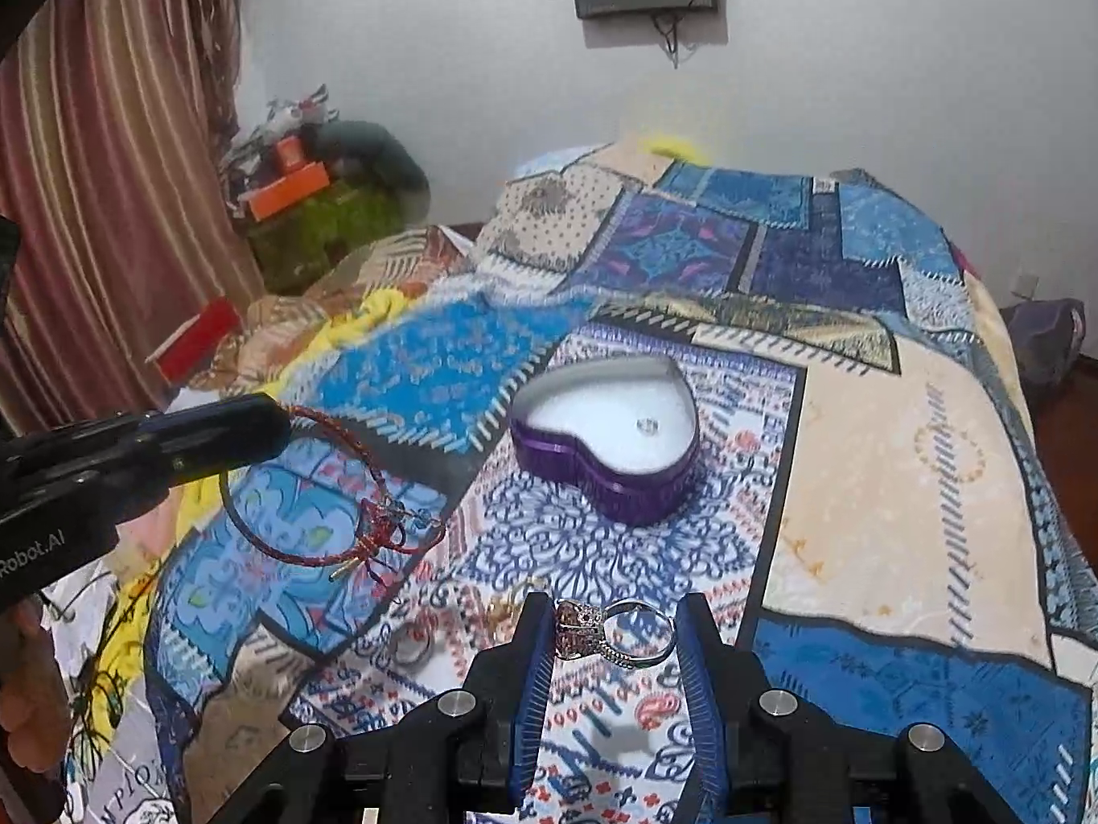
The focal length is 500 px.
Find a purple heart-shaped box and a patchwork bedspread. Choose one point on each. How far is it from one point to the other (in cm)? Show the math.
Purple heart-shaped box: pixel (613, 429), depth ≈ 25.0 cm
Patchwork bedspread: pixel (872, 530), depth ≈ 22.8 cm
Difference in the image plane ≈ 14.1 cm
Depth difference = 25.0 - 22.8 = 2.2 cm
Straight-line distance = √(difference in the image plane² + depth difference²) = √(14.1² + 2.2²) = 14.3 cm
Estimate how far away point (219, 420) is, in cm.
10.9
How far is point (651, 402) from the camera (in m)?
0.27
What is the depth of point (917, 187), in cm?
104.3
